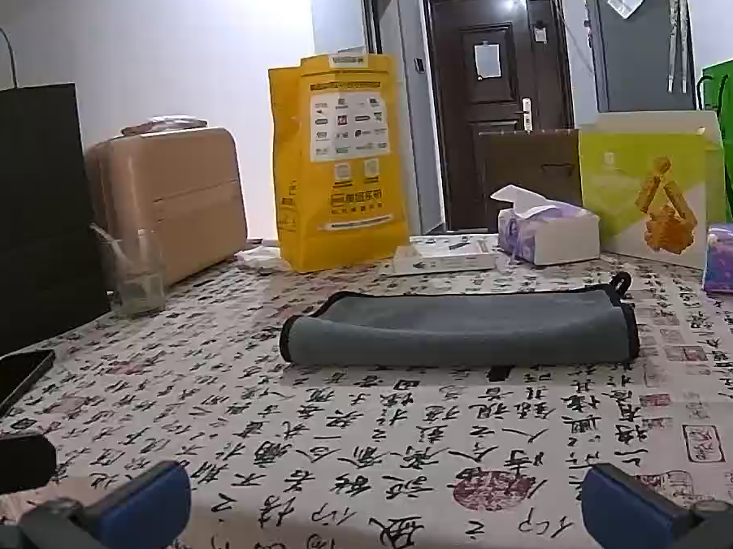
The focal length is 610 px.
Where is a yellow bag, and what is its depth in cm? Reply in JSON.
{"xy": [339, 199], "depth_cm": 84.1}
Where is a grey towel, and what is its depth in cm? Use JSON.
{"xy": [579, 323], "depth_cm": 45.7}
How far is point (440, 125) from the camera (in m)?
5.11
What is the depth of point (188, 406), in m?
0.46
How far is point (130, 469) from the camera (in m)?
0.37
